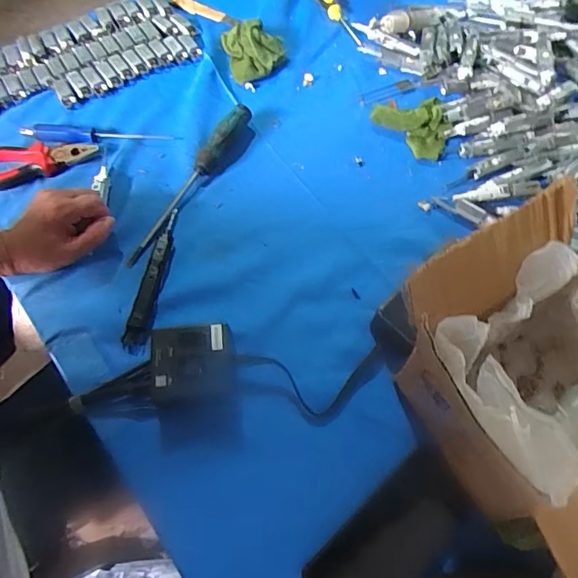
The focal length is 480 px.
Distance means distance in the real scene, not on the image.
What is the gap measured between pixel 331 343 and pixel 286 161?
9.82 inches

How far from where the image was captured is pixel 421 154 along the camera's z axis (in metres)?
0.616

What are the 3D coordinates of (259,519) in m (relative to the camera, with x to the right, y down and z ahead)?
(-0.029, 0.223, 0.460)

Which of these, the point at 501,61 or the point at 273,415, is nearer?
the point at 273,415

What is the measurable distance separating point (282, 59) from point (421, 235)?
320 millimetres

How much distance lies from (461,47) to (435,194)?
0.727 feet

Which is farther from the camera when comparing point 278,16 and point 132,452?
point 278,16

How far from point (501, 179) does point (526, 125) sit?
0.285 ft

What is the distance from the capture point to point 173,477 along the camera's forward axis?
1.527 ft

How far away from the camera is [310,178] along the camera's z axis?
0.604 m

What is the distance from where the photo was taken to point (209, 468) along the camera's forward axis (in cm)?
46.7

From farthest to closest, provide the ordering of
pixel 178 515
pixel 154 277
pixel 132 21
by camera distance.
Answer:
pixel 132 21 > pixel 154 277 > pixel 178 515

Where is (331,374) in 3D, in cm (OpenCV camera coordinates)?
(4.5, 9.0, 50.2)

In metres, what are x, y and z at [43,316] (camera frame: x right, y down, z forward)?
(-0.263, 0.029, 0.510)

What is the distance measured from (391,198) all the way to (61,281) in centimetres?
40.0

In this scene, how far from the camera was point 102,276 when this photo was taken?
1.746 ft

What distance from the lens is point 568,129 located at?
24.18 inches

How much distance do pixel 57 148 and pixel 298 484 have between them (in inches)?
18.93

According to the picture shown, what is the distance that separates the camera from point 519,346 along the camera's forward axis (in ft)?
1.649

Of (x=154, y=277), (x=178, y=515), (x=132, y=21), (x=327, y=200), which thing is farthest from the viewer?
(x=132, y=21)

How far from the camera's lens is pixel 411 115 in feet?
2.009

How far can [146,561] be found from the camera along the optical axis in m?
0.941

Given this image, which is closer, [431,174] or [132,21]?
[431,174]
